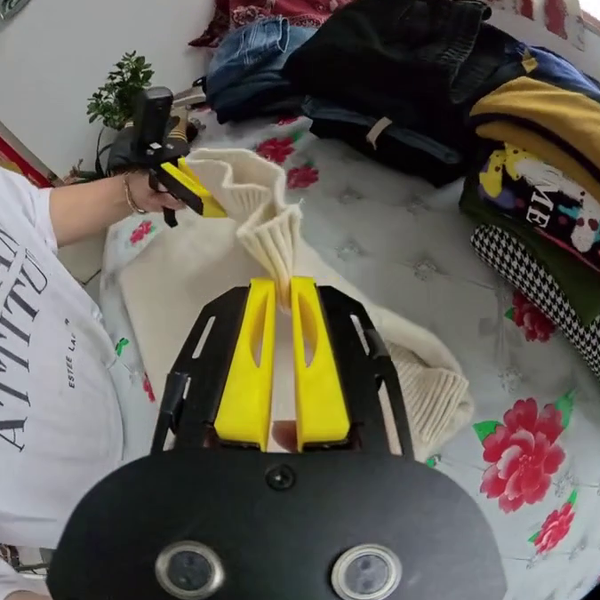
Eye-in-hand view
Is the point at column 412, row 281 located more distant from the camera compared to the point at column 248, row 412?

yes

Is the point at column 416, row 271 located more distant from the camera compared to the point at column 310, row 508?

yes

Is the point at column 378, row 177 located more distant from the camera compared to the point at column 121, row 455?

yes

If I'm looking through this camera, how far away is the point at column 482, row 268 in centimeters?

approximately 29.2 cm

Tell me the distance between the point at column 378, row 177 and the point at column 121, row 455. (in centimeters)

approximately 64.2 cm

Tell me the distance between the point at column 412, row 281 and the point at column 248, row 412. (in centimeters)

approximately 30.3 cm

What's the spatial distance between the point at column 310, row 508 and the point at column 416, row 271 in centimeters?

approximately 32.6 cm

